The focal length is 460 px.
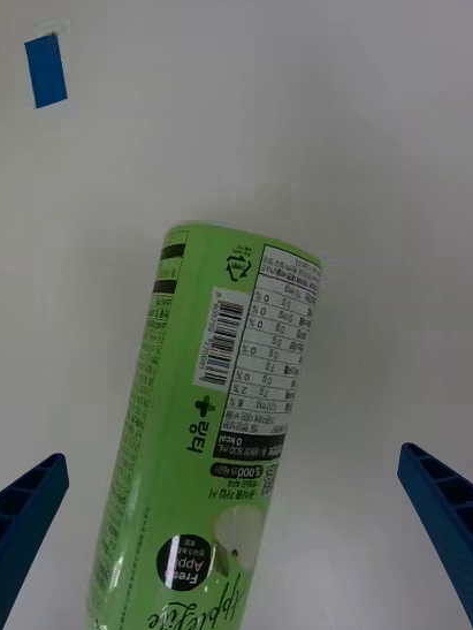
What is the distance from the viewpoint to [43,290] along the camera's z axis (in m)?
0.231

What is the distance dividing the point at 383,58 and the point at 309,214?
7.9cm

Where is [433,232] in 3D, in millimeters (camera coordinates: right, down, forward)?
(86, -36, 200)

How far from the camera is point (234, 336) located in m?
0.149

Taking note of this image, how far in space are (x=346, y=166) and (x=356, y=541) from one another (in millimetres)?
168

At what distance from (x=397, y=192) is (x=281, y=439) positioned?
0.395ft

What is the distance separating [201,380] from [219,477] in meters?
0.033

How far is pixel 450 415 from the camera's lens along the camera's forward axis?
19.2cm

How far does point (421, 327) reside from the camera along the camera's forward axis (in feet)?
0.647

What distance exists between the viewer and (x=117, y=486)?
0.526 feet

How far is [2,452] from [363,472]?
18.0 cm

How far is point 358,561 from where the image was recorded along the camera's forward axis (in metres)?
0.194

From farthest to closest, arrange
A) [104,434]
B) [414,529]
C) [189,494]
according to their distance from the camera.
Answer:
[104,434] → [414,529] → [189,494]

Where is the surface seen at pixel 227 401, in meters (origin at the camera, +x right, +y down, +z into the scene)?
(-0.003, 0.029, 0.149)

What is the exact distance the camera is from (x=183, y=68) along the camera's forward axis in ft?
0.744

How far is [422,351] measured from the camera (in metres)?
0.196

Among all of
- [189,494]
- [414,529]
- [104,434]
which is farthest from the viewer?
[104,434]

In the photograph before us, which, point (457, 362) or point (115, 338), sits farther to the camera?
point (115, 338)

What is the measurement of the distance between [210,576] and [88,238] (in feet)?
0.538

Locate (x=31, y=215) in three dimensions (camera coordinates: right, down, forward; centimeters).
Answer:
(-10.7, -5.2, 23.6)

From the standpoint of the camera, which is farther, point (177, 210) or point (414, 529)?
point (177, 210)

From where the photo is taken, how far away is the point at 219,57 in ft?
0.735

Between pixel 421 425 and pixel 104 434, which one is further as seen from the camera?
pixel 104 434
